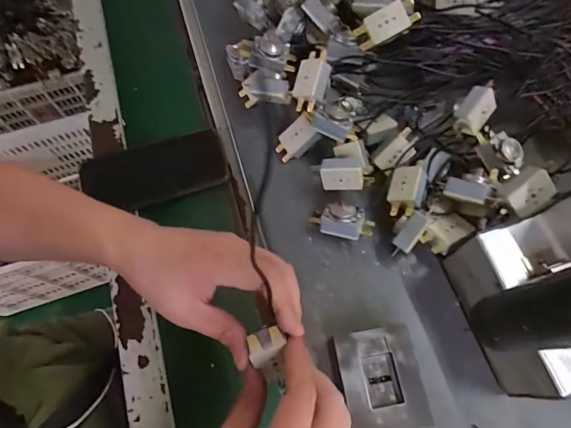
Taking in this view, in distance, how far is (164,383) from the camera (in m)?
0.365

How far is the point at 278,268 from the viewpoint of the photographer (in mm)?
265

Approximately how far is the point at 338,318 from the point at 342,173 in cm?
13.4

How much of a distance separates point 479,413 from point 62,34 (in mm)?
1042

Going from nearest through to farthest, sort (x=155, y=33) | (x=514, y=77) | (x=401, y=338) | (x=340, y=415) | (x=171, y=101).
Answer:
(x=340, y=415) → (x=401, y=338) → (x=514, y=77) → (x=155, y=33) → (x=171, y=101)

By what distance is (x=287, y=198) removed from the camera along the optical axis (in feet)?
1.349

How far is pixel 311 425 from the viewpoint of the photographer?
0.213 meters

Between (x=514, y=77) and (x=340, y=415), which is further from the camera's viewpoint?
(x=514, y=77)

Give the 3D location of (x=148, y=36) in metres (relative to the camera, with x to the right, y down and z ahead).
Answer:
(-0.333, -0.433, 0.945)

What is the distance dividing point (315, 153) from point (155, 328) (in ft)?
0.801

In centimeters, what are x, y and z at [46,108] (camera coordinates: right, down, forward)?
(-64.0, -28.3, 103.9)

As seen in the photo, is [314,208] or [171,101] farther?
[171,101]

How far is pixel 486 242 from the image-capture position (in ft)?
1.018

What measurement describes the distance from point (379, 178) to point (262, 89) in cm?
15.1

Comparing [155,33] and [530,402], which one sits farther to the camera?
[155,33]

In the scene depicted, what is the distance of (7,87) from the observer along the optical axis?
0.943 metres

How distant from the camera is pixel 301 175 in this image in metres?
0.408

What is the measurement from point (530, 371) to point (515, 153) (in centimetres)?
19.3

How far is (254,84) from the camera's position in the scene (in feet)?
1.343

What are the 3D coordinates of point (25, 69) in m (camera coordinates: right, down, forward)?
(-0.617, -0.342, 0.921)

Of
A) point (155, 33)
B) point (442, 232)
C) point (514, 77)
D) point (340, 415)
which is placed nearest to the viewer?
point (340, 415)

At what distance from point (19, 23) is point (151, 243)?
0.895 meters

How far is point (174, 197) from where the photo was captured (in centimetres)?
43.9
